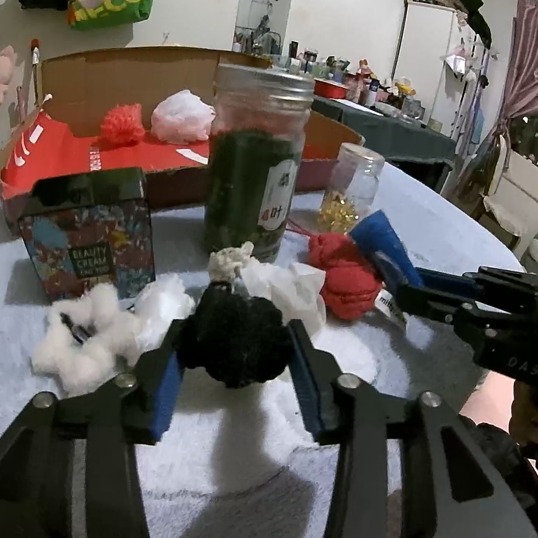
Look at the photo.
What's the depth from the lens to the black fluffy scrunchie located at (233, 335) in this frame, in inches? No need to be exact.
4 in
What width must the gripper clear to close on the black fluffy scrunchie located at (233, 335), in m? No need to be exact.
0.04 m
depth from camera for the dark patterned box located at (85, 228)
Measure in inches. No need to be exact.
5 in
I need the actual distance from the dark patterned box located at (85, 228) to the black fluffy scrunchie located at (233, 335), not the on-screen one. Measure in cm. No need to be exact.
9 cm
